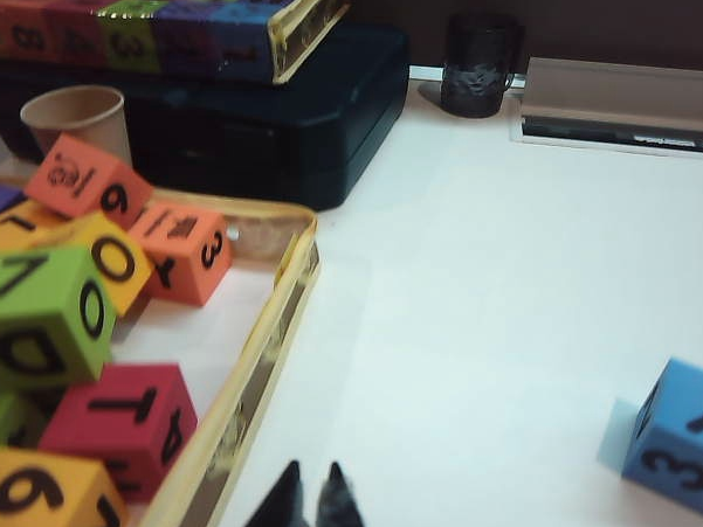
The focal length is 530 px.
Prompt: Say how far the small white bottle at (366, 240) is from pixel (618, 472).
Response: I can't tell, because I don't see any small white bottle.

Prompt: Camera distance of the block tray at (288, 295)?
Response: Approx. 32.5 centimetres

